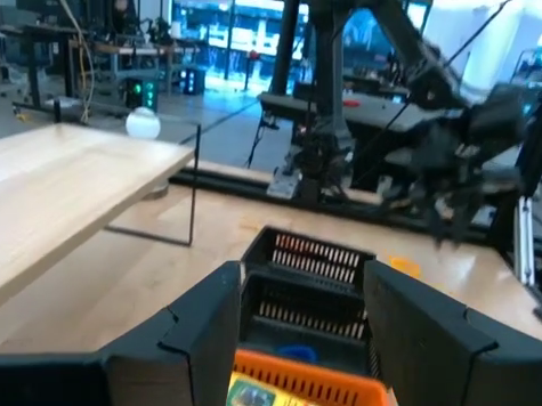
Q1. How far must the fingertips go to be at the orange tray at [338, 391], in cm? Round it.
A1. It's 22 cm.

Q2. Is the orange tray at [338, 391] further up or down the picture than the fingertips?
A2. In the picture, the orange tray at [338, 391] appears further down.

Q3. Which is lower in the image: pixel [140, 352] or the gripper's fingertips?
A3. Pixel [140, 352] is lower in the image.

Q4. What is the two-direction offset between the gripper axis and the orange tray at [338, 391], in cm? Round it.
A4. It's 5 cm right and 18 cm down.

